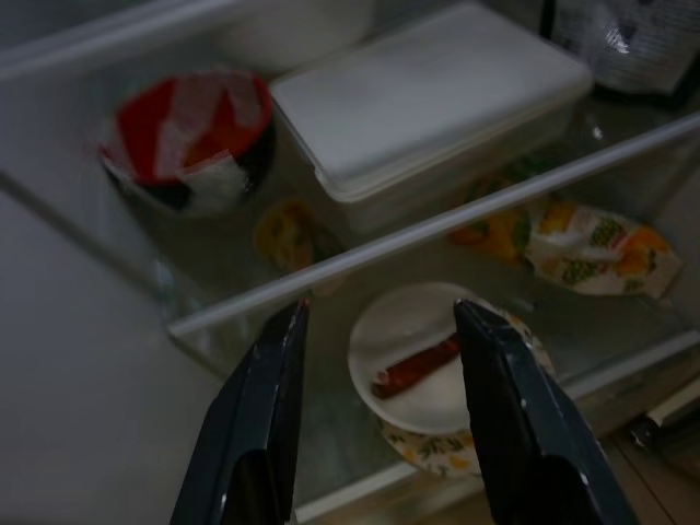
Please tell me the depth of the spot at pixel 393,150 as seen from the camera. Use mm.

It's about 232 mm away.

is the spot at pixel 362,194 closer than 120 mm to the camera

No

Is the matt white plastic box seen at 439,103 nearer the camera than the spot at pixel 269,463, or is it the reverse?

The spot at pixel 269,463 sits closer.

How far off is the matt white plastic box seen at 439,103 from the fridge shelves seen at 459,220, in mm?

Estimated: 65 mm.

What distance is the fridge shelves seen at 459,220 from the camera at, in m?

About 0.250 m.

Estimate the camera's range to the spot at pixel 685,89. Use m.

I'd estimate 0.237 m.

